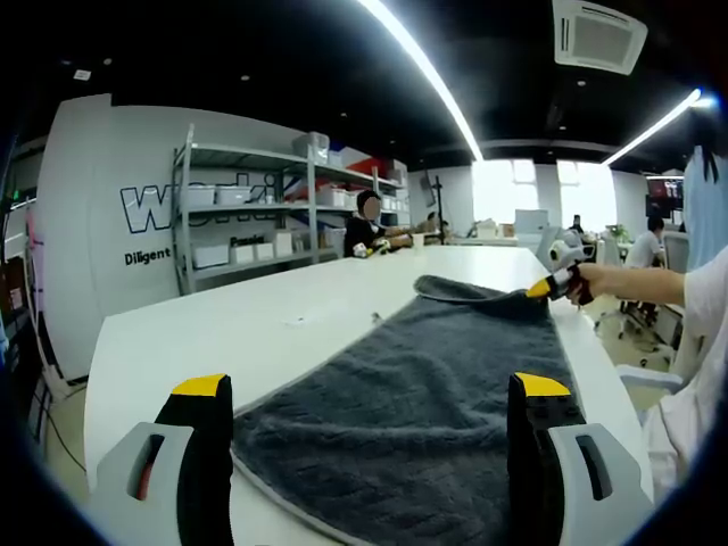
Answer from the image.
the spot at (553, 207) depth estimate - 4.4 m
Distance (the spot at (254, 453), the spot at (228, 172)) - 2.9 m
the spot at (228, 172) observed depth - 2.3 m
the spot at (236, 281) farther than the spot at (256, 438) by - 2.4 m
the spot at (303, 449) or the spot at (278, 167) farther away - the spot at (278, 167)
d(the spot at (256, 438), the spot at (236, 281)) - 2.8 m
